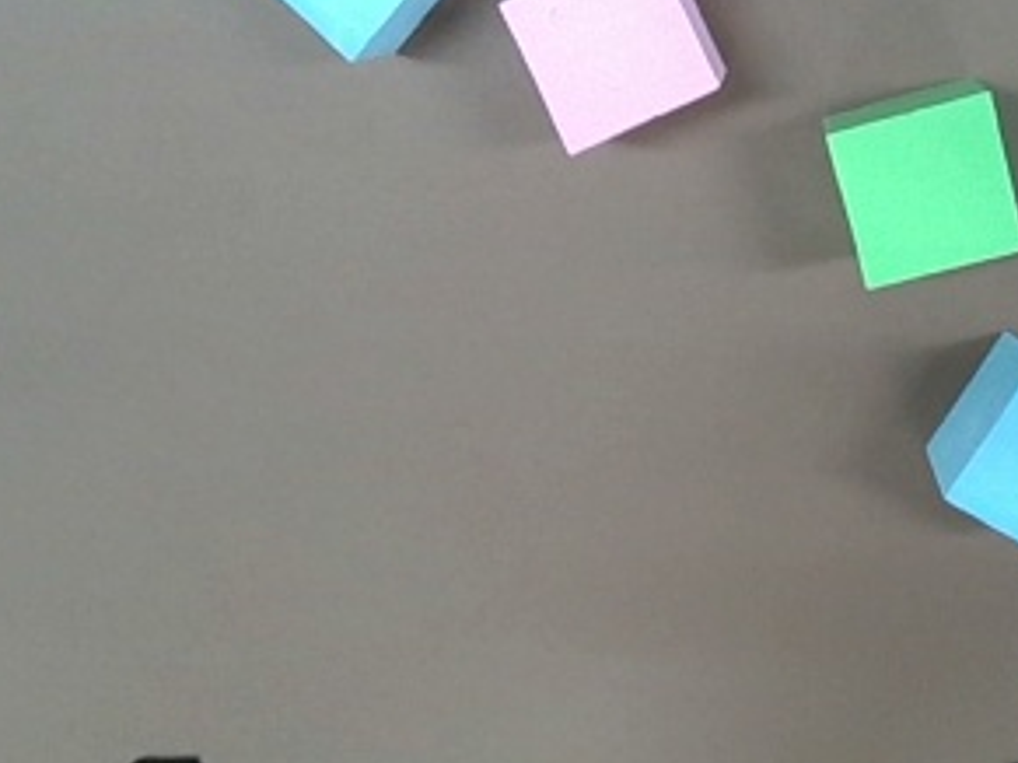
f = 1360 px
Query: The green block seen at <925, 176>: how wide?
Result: 0.059 m
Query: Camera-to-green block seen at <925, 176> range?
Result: 0.491 m
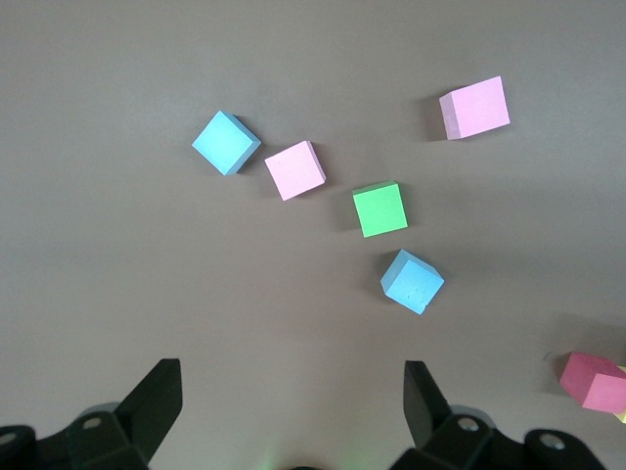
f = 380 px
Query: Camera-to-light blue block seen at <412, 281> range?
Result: 0.529 m
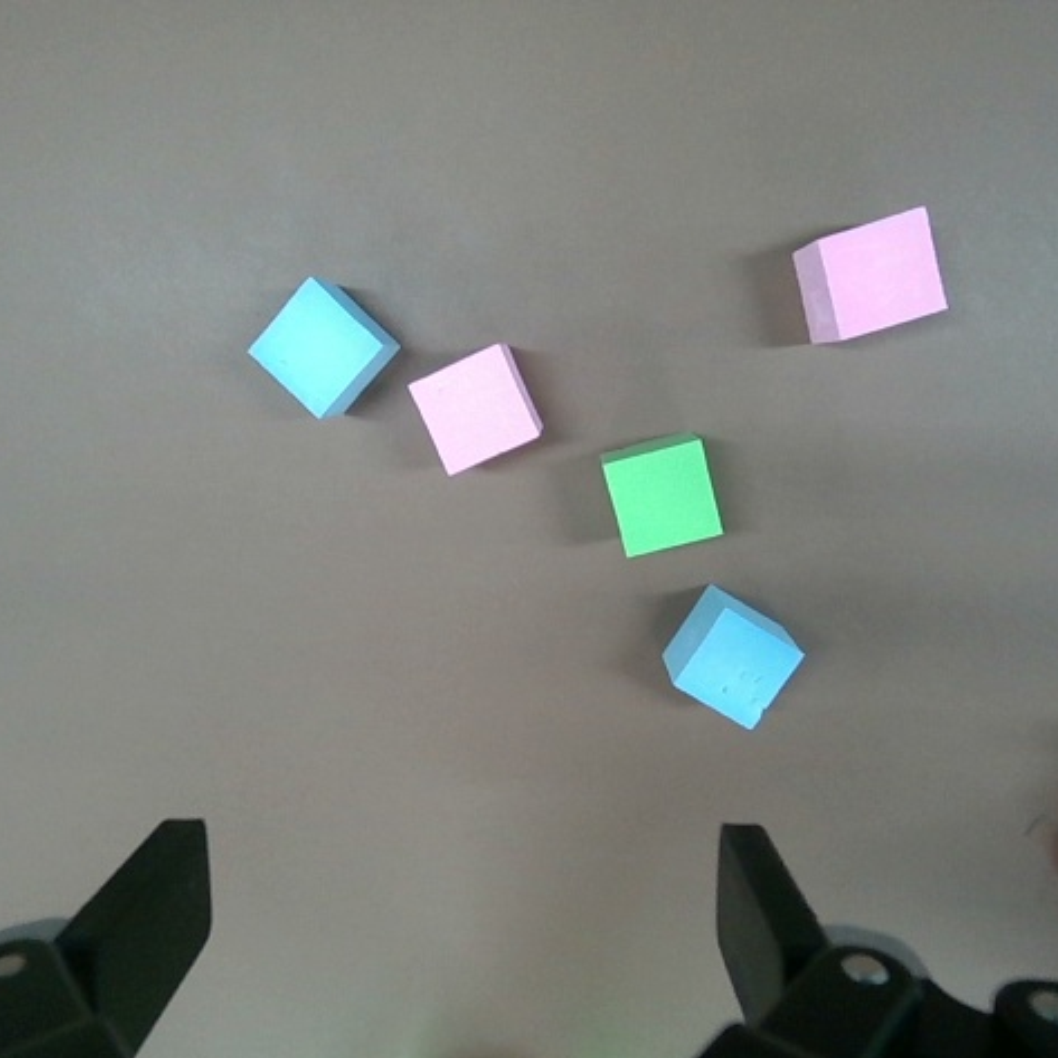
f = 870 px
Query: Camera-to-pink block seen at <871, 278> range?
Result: 0.495 m
